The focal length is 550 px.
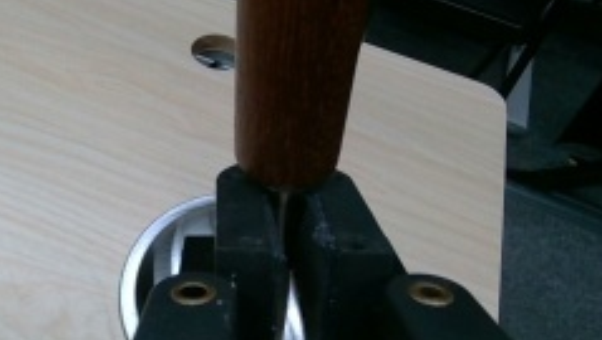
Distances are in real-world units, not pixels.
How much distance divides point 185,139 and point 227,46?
0.133 metres

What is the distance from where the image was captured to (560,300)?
1.177 meters

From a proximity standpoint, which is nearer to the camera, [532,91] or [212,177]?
[212,177]

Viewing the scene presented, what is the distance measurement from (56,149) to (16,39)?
12.9 cm

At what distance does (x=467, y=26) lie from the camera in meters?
1.108

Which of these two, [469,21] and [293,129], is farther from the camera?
[469,21]

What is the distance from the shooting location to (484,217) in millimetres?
412

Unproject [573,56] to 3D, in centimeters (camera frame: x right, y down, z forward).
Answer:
(83.4, -35.2, 181.6)

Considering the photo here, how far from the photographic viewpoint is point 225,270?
78 millimetres

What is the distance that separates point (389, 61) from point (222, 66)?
0.154 metres

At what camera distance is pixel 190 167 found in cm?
37.8

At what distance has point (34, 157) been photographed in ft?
1.153

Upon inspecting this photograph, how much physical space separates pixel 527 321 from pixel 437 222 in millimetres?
844

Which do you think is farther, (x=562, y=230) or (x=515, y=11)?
(x=562, y=230)

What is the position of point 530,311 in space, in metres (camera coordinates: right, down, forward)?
(0.447, 0.279, 1.142)

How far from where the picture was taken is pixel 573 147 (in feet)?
4.950

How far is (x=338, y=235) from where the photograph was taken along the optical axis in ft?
0.273
